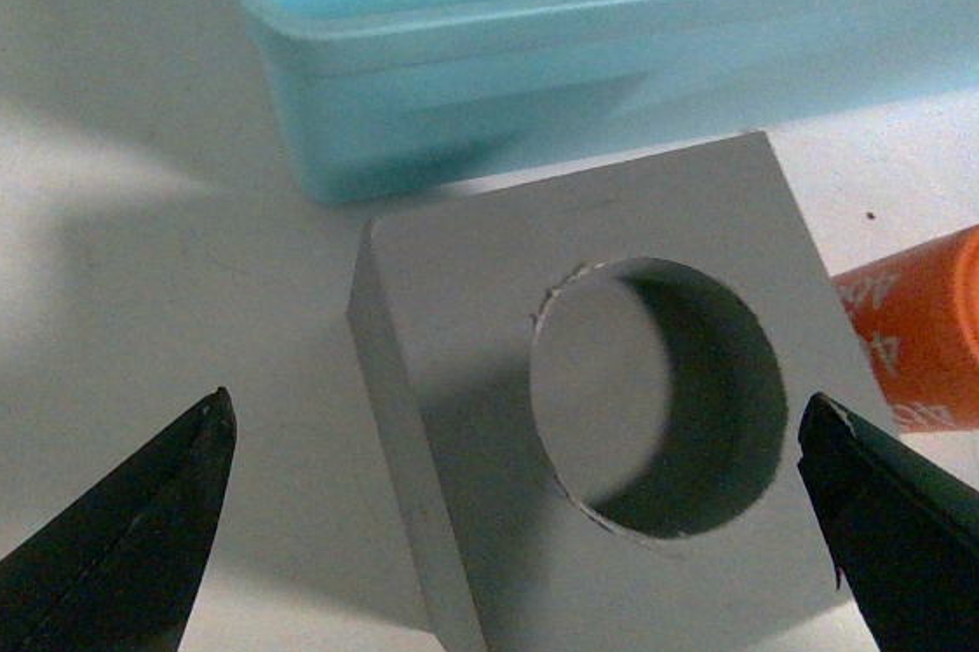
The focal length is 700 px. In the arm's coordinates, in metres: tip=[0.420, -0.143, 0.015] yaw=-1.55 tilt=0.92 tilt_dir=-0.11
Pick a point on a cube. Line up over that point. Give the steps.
Cube: pixel (459, 368)
Where the gripper would land: (475, 416)
Gap right in the picture ≈ -0.003 m
Gap up in the picture ≈ 0.008 m
Picture right, in the arm's axes = (cos(yaw), sin(yaw)) = (cos(-1.55), sin(-1.55)) = (0.021, -1.000)
Picture up, in the arm's axes = (-sin(yaw), cos(yaw)) = (1.000, 0.021)
Move = gap right * picture right + gap up * picture up = -0.003 * (0.021, -1.000) + 0.008 * (1.000, 0.021) = (0.008, 0.003) m
New position = tip + move = (0.420, -0.143) + (0.008, 0.003) = (0.428, -0.140) m
Length of the move = sqrt(0.008^2 + 0.003^2) = 0.009 m
Already lined up (within 0.02 m)? 0.009 < 0.02, so yes
